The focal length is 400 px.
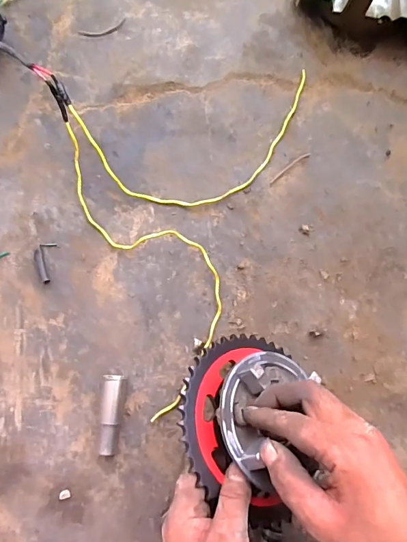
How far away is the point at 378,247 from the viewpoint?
464 millimetres

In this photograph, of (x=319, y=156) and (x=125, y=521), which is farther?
(x=319, y=156)

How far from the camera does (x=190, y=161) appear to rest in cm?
47.8

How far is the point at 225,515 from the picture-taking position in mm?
304

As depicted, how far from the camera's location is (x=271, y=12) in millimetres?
508

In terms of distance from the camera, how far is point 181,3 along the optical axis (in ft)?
1.681

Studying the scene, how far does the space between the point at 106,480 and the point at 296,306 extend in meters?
0.274

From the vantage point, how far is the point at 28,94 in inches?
19.15

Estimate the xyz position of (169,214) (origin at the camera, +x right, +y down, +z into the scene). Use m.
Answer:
(-0.039, -0.065, 0.462)

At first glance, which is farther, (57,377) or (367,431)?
(57,377)

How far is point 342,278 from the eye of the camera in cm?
45.9

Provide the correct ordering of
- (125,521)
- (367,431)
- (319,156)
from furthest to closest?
(319,156)
(125,521)
(367,431)

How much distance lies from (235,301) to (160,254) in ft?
0.330

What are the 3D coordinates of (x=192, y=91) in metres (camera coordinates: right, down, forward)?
(-0.013, -0.218, 0.486)

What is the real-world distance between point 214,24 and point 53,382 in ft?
1.540

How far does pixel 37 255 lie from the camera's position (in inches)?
17.84

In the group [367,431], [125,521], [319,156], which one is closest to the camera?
[367,431]

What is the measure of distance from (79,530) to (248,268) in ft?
1.069

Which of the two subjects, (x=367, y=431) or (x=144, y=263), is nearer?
(x=367, y=431)

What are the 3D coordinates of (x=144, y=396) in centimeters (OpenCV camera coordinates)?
(-6.4, 13.6, 43.4)

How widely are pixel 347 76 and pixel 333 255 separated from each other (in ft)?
0.742

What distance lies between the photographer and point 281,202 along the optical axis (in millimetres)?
469

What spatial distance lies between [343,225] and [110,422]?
33.5 cm
